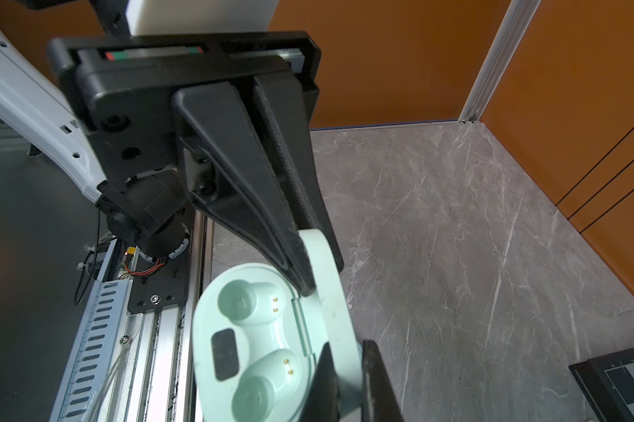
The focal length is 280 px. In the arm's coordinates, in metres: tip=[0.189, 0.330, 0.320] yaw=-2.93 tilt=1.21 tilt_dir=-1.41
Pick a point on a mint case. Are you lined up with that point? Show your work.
Mint case: pixel (264, 334)
Where the gripper would land if lowered straight down: (347, 354)
Error right in the image ≈ -0.029 m
Error up in the image ≈ 0.005 m
Image right, in the arm's axes = (cos(yaw), sin(yaw)) = (cos(-2.93), sin(-2.93)) = (-0.978, -0.210)
Image up, in the arm's axes = (-sin(yaw), cos(yaw)) = (0.210, -0.978)
Move = error right × image right + error up × image up = -0.029 × (-0.978, -0.210) + 0.005 × (0.210, -0.978) = (0.029, 0.001) m
New position = tip + move = (0.189, 0.330) + (0.029, 0.001) = (0.218, 0.331) m
Length of the move = √(0.029² + 0.001²) = 0.029 m
Lined up (within 0.02 m)? 0.029 ≥ 0.02, so no
